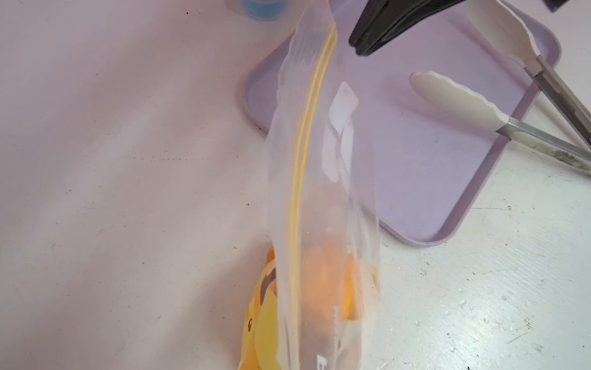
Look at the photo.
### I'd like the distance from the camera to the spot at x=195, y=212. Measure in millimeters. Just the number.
281

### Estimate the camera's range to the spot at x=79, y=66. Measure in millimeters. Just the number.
334

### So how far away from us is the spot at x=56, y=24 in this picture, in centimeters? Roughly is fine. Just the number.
35

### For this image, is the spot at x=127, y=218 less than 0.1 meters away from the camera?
nope

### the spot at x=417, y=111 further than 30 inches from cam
nope

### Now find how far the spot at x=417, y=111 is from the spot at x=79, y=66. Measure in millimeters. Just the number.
318

